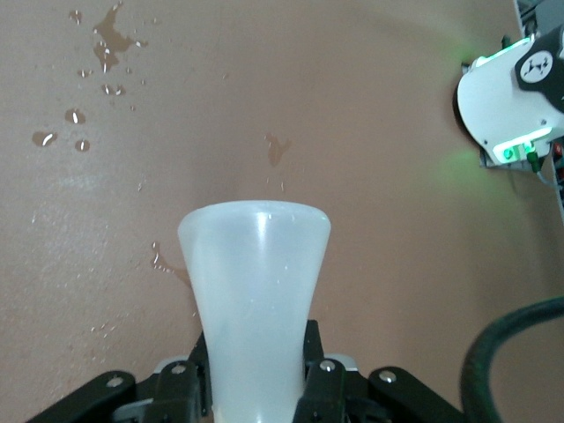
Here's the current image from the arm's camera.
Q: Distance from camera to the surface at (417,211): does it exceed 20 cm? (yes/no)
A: yes
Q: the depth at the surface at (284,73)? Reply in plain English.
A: About 42.3 cm.
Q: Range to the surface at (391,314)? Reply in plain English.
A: It's 41.6 cm away.
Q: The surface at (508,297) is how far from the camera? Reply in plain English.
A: 51.1 cm or so.
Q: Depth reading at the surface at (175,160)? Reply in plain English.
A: 34.4 cm, roughly.
